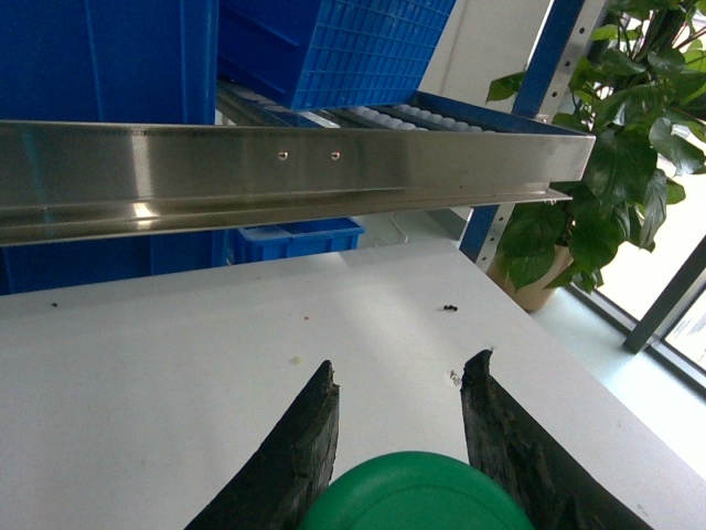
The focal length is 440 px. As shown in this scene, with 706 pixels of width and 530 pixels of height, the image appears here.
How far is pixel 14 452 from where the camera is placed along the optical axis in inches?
12.14

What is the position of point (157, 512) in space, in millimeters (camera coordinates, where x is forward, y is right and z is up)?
(292, -137, -162)

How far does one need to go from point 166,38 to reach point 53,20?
0.07 meters

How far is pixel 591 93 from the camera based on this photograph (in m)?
1.25

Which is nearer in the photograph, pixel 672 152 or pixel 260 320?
pixel 260 320

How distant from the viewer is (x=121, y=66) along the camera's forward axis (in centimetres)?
34.3

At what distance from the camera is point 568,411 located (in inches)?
17.36

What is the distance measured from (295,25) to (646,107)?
2.814 feet

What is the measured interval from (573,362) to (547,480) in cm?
48.9

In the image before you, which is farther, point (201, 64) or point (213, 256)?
point (213, 256)

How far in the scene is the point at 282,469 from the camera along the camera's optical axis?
0.07m

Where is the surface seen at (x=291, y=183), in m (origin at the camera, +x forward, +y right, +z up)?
(0.444, -0.070, 0.088)

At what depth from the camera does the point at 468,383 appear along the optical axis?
92mm

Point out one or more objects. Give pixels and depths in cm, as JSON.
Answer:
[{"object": "green button", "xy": [419, 495], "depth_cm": 6.7}]

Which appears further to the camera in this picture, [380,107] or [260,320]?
[380,107]

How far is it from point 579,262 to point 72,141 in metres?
1.27

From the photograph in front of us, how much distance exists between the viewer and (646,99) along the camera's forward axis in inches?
40.30

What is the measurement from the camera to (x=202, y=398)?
0.37 meters
